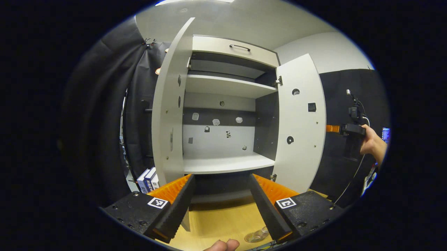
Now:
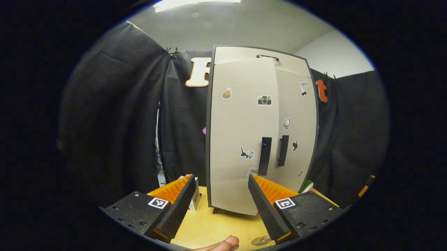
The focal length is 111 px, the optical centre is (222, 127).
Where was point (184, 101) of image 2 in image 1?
[151, 89]
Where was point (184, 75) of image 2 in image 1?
[155, 64]
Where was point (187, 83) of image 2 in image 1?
[157, 72]
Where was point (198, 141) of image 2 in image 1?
hidden
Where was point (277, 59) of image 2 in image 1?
[248, 49]
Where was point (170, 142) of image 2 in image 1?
[135, 133]
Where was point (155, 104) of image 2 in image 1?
[123, 92]
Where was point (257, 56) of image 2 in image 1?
[230, 46]
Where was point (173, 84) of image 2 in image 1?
[143, 72]
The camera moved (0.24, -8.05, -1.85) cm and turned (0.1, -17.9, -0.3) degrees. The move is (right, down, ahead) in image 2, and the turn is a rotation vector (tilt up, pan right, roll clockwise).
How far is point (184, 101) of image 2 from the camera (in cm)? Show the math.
Same point in image 1: (151, 89)
Lens distortion: too large to triangulate
Depth by eye ≈ 76.6 cm
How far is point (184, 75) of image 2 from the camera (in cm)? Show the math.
Same point in image 1: (155, 64)
Lens distortion: too large to triangulate
Depth by eye ≈ 74.2 cm
